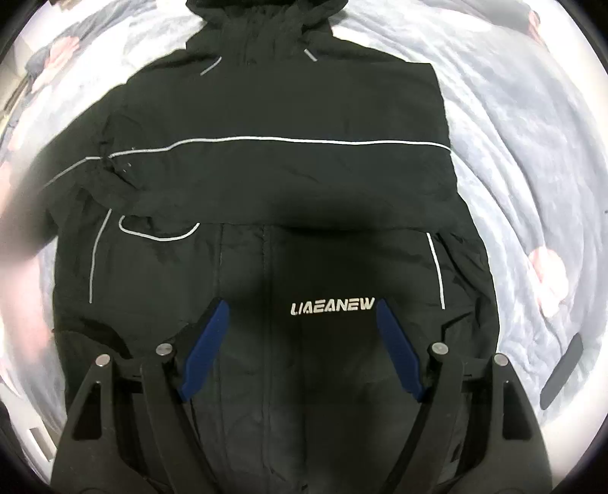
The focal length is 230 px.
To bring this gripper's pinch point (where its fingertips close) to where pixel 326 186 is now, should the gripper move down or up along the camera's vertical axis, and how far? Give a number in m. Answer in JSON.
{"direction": "up", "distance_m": 0.090}

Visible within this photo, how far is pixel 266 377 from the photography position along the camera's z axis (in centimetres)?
17.6

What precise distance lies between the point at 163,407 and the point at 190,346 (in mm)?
29

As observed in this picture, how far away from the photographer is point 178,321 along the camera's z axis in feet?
0.602

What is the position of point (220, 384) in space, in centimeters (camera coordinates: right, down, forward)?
(-7.2, 12.7, 17.4)

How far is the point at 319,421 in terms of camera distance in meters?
0.161

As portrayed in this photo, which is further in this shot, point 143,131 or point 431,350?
point 143,131

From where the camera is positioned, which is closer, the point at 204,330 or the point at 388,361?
the point at 204,330

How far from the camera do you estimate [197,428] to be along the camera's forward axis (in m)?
0.156

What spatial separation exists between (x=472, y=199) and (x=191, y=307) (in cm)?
32.8

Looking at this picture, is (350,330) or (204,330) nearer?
(204,330)

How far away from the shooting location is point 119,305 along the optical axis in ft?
0.595

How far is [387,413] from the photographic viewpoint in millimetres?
164

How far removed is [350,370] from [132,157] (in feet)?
1.056

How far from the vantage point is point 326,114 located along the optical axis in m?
0.225

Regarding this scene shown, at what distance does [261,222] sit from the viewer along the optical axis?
20.4cm

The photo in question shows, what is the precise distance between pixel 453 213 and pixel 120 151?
39.4 cm

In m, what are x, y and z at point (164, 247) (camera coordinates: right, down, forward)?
(-0.130, 0.003, 0.196)

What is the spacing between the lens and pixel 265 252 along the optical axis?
0.657ft

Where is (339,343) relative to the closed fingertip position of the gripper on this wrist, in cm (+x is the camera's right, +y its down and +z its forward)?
(3.2, 4.8, 5.5)

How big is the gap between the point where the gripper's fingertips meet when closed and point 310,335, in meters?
0.071

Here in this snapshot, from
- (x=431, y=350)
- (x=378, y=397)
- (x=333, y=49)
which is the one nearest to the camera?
(x=431, y=350)

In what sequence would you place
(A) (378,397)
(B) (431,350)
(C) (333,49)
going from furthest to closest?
1. (C) (333,49)
2. (A) (378,397)
3. (B) (431,350)

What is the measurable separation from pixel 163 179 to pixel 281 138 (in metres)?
0.131

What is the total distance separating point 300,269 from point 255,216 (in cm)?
6.1

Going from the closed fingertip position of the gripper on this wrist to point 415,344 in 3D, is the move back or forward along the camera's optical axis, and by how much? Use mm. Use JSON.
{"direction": "back", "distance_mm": 56}

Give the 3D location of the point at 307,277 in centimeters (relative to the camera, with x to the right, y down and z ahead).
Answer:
(0.6, 2.8, 19.8)
